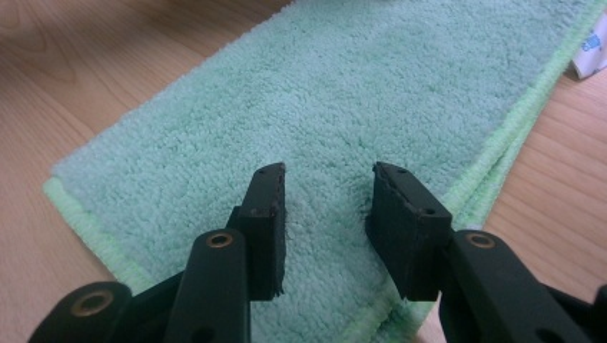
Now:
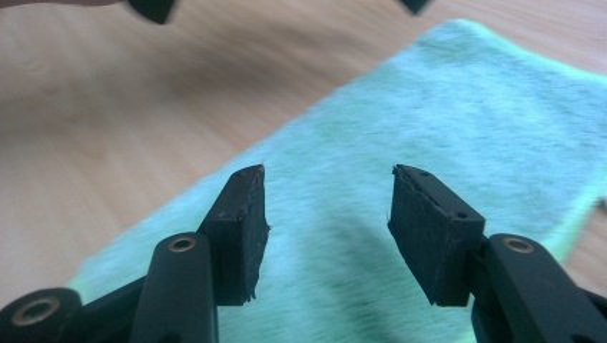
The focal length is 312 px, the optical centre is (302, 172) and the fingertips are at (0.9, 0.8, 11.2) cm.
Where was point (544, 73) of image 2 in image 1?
out of view
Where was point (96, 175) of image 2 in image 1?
[70, 97]
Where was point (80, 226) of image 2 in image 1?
[58, 143]
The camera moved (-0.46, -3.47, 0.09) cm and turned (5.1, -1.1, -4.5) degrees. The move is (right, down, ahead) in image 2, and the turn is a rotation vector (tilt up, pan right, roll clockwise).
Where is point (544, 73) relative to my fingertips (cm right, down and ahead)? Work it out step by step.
In image 1: out of view, so can't triangulate
Depth: about 17.2 cm
Right of the camera: about 13.5 cm
Down from the camera: about -5.5 cm
From the fingertips = (right, down, depth) - fingertips = (13.5, -5.5, 17.2) - (0.9, 0.8, 11.2) = (12.6, -6.3, 6.0) cm
Between the fingers? no
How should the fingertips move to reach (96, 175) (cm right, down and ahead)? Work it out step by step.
In image 1: (70, 97)
Lens distortion: small
Corrected for the turn = (70, 97) rotated by (-5.1, 1.1, 4.5) degrees = (89, 110)
Disparity in y = 110 - 175 = -65 px
Pixels from centre = 110 - 172 = -62 px
Depth = (focal length * move down - pixels from centre * move ahead) / disparity = (312 * (-3.47) - (-62) * 0.09) / (-65) = (-1082.64 - (-5.58)) / (-65) = -1077.06 / (-65) = 16.6 cm
Right of the camera = (x - centre x) * depth / focal length = (96 - 302) * 16.6 / 312 = -11.0 cm
Down from the camera = (y - centre y) * depth / focal length = (175 - 172) * 16.6 / 312 = 0.2 cm
From the fingertips = (right, down, depth) - fingertips = (-11.0, 0.2, 16.6) - (0.9, 0.8, 11.2) = (-11.9, -0.6, 5.4) cm
Between the fingers? no
